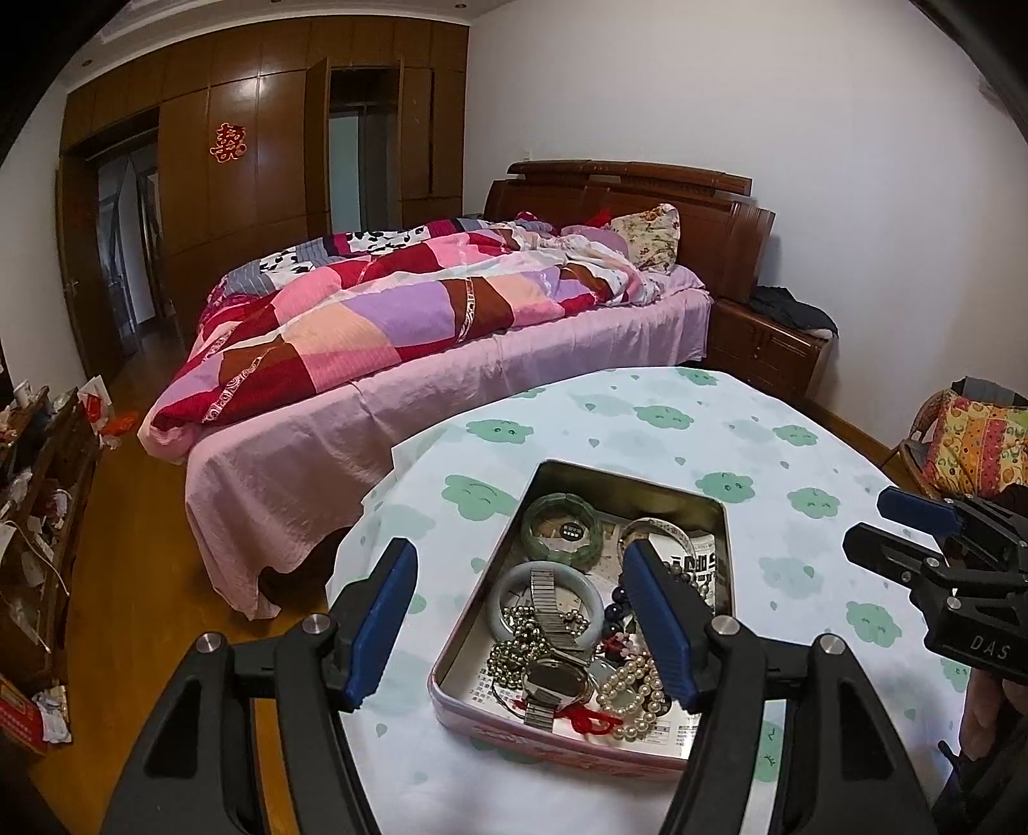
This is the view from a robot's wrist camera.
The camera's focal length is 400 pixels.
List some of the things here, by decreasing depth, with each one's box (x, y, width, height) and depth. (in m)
- floral pillow: [608, 204, 72, 69], 1.583 m
- wooden bed: [484, 160, 291, 143], 1.439 m
- brown wooden nightstand: [701, 299, 128, 111], 1.334 m
- colorful patchwork quilt: [141, 220, 519, 221], 0.783 m
- silver bracelet: [617, 517, 81, 55], 0.303 m
- green jade bangle: [520, 493, 83, 80], 0.264 m
- pale grey bangle: [486, 561, 118, 89], 0.244 m
- silver wristwatch: [530, 567, 48, 86], 0.200 m
- pearl bead necklace: [597, 652, 68, 89], 0.188 m
- silver wristwatch: [523, 658, 69, 74], 0.176 m

